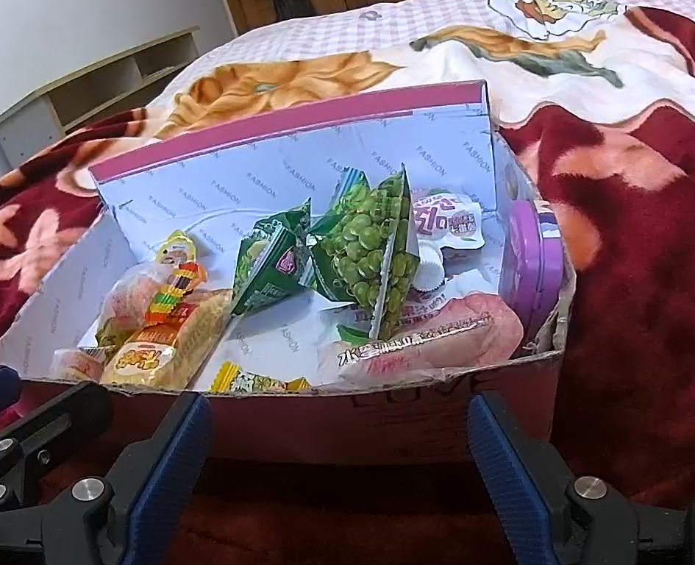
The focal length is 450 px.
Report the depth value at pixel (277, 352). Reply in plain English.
From the look of it, pixel (277, 352) is 216 mm from the camera.

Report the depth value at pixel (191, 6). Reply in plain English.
From the look of it, pixel (191, 6) is 2527 mm from the camera.

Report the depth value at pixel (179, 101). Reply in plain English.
From the look of it, pixel (179, 101) is 679 mm from the camera.

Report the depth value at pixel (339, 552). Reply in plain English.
From the look of it, pixel (339, 552) is 130 mm from the camera.

